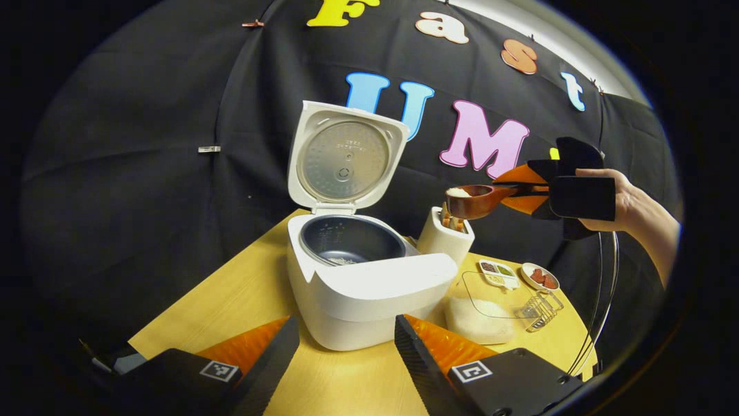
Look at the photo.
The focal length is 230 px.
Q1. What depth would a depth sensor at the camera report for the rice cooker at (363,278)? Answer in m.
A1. 0.24 metres.

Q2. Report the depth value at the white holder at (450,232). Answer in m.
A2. 0.53 metres.

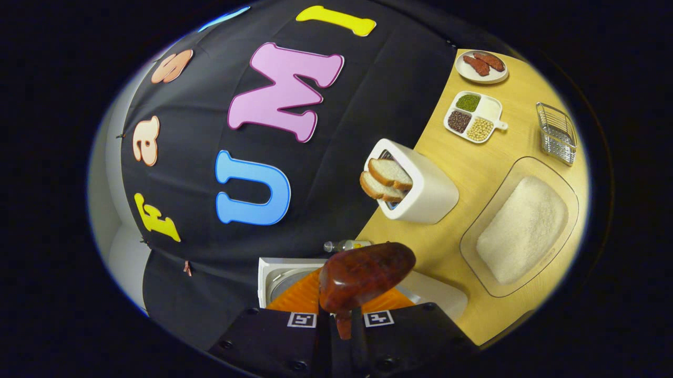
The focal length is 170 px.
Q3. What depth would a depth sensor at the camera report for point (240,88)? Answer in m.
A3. 0.35 metres.

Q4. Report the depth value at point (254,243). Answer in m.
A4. 0.60 metres.

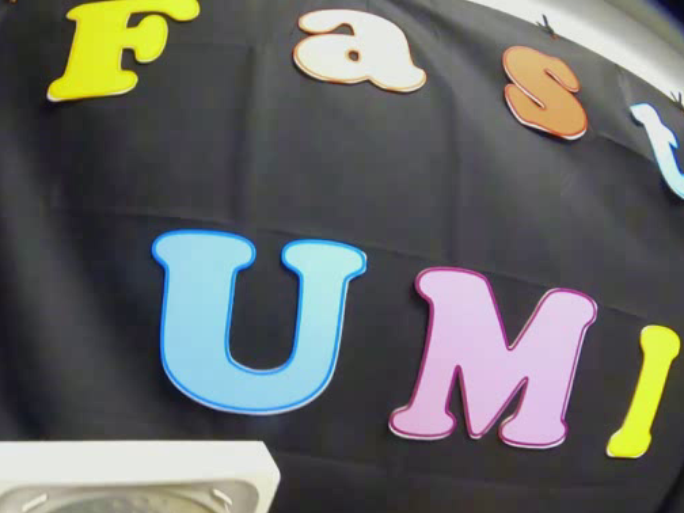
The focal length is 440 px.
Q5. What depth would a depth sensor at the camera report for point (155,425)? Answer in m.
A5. 0.57 metres.

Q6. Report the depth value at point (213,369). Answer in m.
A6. 0.59 metres.

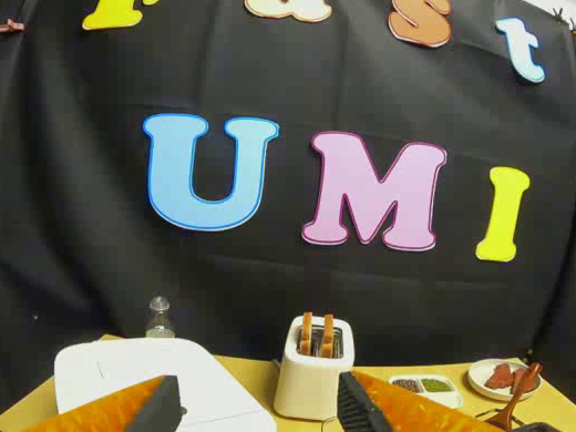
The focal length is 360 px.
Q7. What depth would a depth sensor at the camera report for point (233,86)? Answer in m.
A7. 0.78 metres.

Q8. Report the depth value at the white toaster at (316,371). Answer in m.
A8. 0.53 metres.

